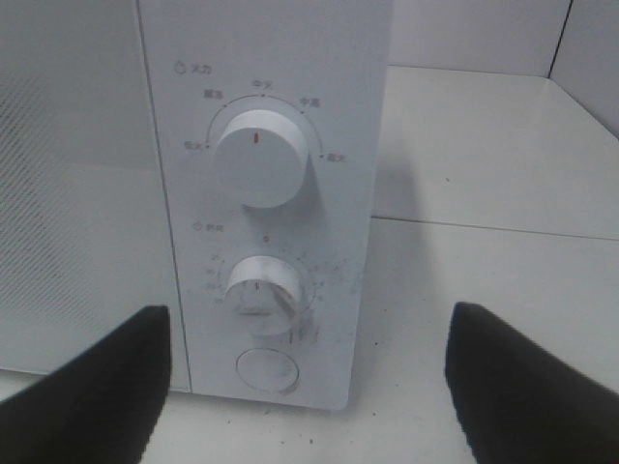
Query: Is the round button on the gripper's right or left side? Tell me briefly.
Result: From what I can see, left.
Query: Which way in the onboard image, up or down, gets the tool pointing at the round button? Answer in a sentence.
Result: It's down.
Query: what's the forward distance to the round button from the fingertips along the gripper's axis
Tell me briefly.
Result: 12.4 centimeters more.
